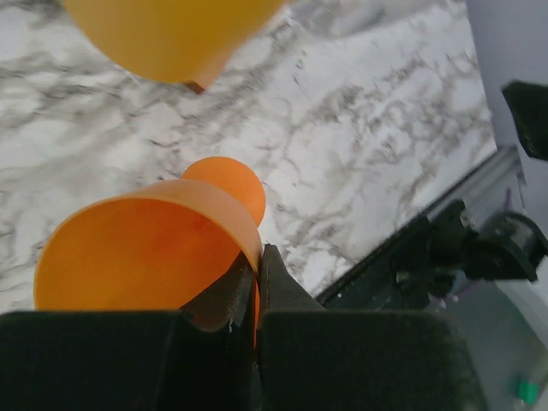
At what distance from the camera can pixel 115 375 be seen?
30 millimetres

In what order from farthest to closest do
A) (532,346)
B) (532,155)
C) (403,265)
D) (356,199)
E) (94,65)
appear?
(532,346), (403,265), (356,199), (532,155), (94,65)

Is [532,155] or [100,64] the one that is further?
[532,155]

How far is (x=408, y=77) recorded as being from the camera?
0.495m

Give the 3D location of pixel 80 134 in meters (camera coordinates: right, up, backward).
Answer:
(-0.166, 0.064, -0.282)

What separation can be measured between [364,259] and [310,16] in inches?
12.52

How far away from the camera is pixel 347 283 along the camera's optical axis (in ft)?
1.476

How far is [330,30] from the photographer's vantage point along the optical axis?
0.415m

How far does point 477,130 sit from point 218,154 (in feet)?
1.636

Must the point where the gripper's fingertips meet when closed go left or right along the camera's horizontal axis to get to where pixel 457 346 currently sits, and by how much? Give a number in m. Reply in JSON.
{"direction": "right", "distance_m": 0.024}

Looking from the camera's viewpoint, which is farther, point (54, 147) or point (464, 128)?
point (464, 128)

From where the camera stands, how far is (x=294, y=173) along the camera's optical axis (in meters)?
0.397

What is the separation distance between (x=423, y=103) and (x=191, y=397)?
56.2 centimetres

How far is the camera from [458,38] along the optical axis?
1.828 ft

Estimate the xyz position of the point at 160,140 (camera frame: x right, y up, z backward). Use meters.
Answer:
(-0.110, 0.065, -0.316)

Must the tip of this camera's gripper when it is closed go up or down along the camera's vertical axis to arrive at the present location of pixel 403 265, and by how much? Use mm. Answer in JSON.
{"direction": "down", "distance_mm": 64}

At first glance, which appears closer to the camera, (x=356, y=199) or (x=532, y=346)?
(x=356, y=199)

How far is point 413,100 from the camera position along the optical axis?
504mm

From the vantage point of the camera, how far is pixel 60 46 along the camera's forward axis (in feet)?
0.889

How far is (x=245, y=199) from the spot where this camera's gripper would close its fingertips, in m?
0.120

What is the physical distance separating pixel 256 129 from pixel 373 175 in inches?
7.44

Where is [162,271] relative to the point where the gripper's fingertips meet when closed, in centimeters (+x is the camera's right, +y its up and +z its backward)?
(-5.0, -1.2, -1.7)

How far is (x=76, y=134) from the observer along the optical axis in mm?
280

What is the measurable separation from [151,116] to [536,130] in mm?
354

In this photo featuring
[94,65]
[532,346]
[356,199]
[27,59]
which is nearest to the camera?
[27,59]

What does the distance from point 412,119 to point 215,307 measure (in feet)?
1.653

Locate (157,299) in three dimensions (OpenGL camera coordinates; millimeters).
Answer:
(-57, -43, -160)
